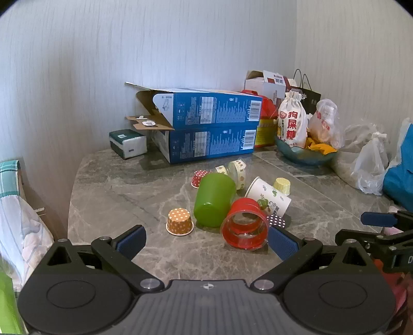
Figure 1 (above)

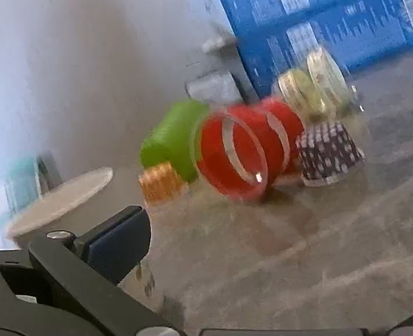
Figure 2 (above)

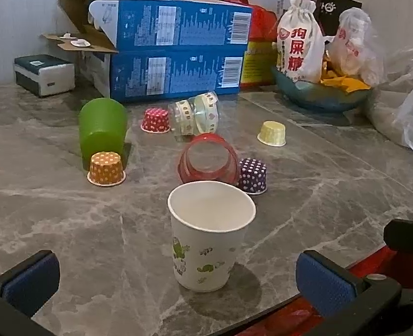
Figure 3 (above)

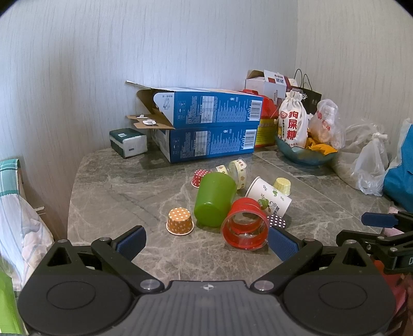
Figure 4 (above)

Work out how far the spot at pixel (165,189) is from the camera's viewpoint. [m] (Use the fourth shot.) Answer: 0.435
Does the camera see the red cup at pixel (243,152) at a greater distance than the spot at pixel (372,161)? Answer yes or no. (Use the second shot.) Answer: yes
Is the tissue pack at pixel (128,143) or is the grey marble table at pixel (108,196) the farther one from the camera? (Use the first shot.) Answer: tissue pack
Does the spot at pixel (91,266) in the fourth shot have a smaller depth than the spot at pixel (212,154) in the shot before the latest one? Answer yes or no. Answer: yes
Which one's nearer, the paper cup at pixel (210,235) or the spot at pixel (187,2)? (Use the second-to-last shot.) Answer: paper cup at pixel (210,235)
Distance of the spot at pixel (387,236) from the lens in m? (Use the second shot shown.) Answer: 0.203
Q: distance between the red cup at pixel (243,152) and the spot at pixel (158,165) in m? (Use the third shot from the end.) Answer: 0.106
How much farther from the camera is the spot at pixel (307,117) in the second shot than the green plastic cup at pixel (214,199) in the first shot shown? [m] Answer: 0.134
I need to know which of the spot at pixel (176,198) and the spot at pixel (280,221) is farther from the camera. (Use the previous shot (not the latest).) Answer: spot at pixel (280,221)
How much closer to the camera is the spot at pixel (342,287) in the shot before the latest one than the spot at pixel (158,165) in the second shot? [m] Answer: 0.334
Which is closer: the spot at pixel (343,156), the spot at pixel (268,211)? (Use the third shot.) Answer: spot at pixel (268,211)
